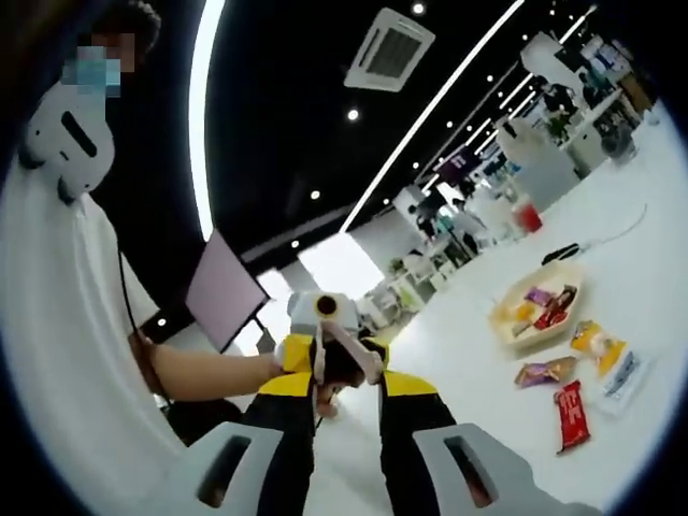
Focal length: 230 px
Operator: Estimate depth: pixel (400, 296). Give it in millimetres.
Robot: 4247
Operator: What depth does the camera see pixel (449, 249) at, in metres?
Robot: 3.856
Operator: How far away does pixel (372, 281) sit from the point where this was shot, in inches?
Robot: 204.9
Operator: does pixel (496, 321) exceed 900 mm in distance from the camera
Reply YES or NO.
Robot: NO.
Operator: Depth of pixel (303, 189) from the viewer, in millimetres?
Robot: 3598
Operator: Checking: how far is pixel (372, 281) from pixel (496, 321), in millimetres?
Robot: 4850
